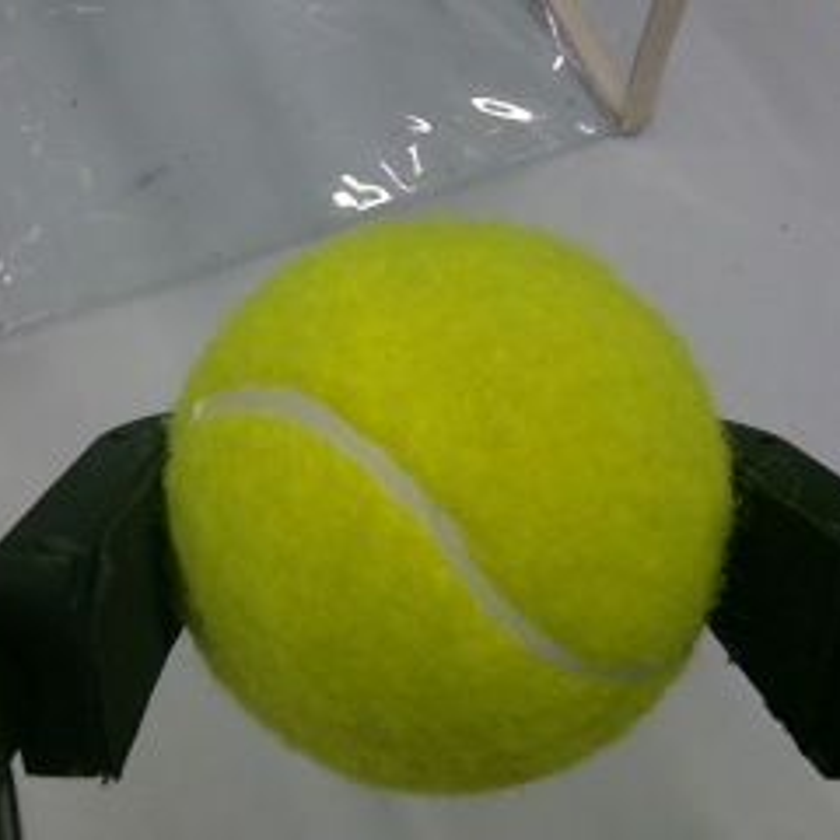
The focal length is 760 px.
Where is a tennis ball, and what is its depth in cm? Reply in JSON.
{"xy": [449, 498], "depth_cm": 6.4}
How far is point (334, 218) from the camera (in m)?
0.234
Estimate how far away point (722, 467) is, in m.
0.076
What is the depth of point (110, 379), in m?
0.209
